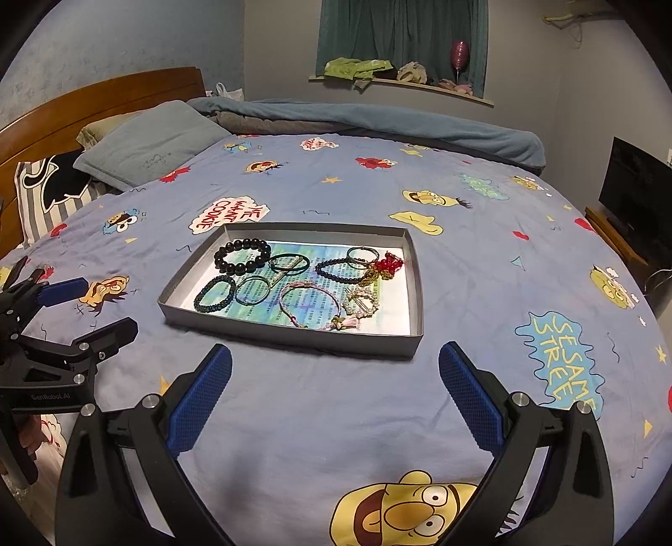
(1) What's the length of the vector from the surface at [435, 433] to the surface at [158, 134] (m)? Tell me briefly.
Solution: Between the surface at [435, 433] and the surface at [158, 134], the distance is 1.230 m.
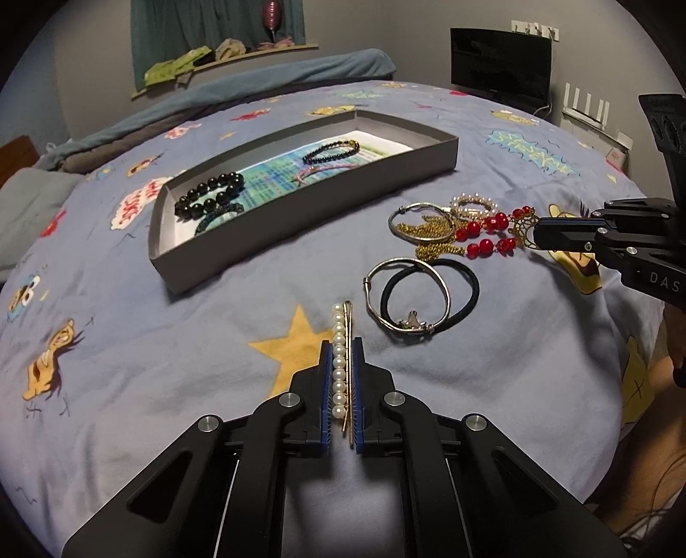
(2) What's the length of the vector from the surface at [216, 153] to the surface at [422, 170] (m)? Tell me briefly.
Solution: Between the surface at [216, 153] and the surface at [422, 170], the distance is 0.367 m.
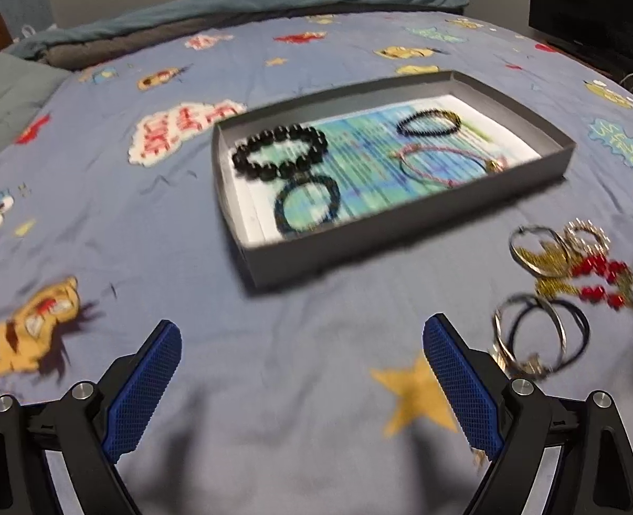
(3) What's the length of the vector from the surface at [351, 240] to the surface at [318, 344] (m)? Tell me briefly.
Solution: Between the surface at [351, 240] and the surface at [318, 344], the distance is 0.061 m.
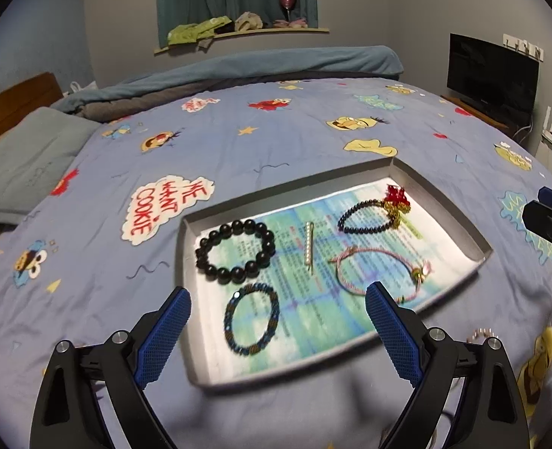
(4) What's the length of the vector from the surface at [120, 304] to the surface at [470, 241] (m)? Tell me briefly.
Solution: Between the surface at [120, 304] and the surface at [470, 241], the distance is 0.392 m.
